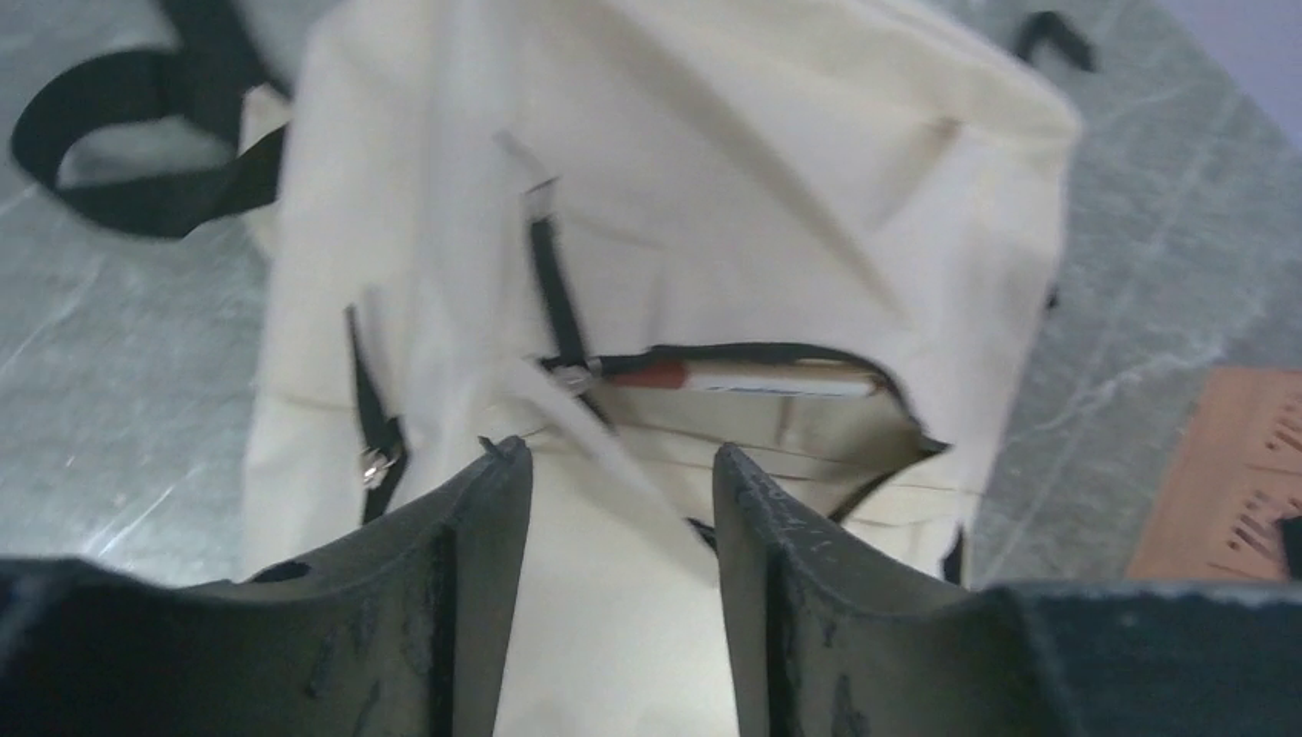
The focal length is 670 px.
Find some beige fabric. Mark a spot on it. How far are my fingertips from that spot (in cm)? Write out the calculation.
Where the fingertips would meet: pixel (622, 450), depth ≈ 14.9 cm
Beige fabric: pixel (806, 152), depth ≈ 27.6 cm
Ahead = object depth - fingertip depth = 27.6 - 14.9 = 12.7 cm
Right of the fingertips ≈ 7.2 cm
Down from the fingertips ≈ -10.9 cm
Straight-line distance = sqrt(ahead^2 + right^2 + down^2) = sqrt(12.7^2 + 7.2^2 + (-10.9)^2) = 18.2 cm
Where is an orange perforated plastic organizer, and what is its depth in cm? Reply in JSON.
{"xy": [1232, 490], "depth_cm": 48.7}
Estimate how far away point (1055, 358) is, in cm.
46.3
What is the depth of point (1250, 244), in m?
0.550
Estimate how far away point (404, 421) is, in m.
0.228
